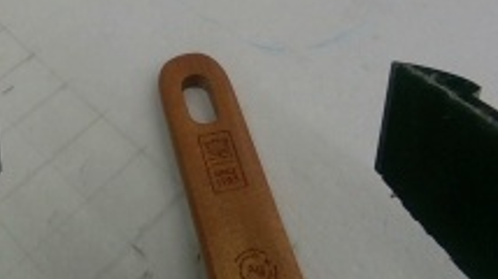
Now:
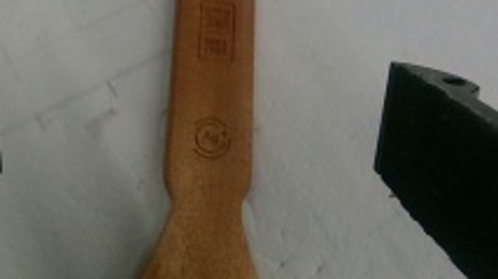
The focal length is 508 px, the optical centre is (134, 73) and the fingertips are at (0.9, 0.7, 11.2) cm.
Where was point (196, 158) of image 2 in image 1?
out of view
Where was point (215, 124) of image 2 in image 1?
[254, 255]
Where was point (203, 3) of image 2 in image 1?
[199, 138]
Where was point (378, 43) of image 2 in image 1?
[367, 126]
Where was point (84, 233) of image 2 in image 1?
out of view
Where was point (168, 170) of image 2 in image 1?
out of view
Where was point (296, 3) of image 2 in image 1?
[282, 112]
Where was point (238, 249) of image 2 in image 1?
out of view
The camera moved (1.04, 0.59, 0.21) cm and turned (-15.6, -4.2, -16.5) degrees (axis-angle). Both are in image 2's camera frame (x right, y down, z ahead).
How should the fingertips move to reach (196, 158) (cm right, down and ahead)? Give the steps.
In image 1: out of view, so can't triangulate
Estimated depth ≈ 13.9 cm
Right of the camera = (x - centre x) * depth / focal length = (196 - 134) * 13.9 / 508 = 1.7 cm
Down from the camera = (y - centre y) * depth / focal length = (158 - 73) * 13.9 / 508 = 2.3 cm
Offset = (right, down, depth) - fingertips = (1.7, 2.3, 13.9) - (0.9, 0.7, 11.2) = (0.8, 1.6, 2.7) cm
Between the fingers? no
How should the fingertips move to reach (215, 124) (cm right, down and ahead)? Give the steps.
In image 1: (254, 255)
Lens distortion: small
Without the rotation = (254, 255) rotated by (15.6, 4.2, 16.5) degrees = (249, 143)
Parallax in x = 249 - 215 = 34 px
Pixels from centre = 249 - 134 = 115 px
Depth = (focal length * move right - pixels from centre * move ahead) / parallax = (508 * 1.04 - 115 * 0.21) / 34 = (528.32 - 24.15) / 34 = 504.17 / 34 = 14.8 cm
Right of the camera = (x - centre x) * depth / focal length = (215 - 134) * 14.8 / 508 = 2.4 cm
Down from the camera = (y - centre y) * depth / focal length = (124 - 73) * 14.8 / 508 = 1.5 cm
Offset = (right, down, depth) - fingertips = (2.4, 1.5, 14.8) - (0.9, 0.7, 11.2) = (1.5, 0.8, 3.6) cm
Between the fingers? no
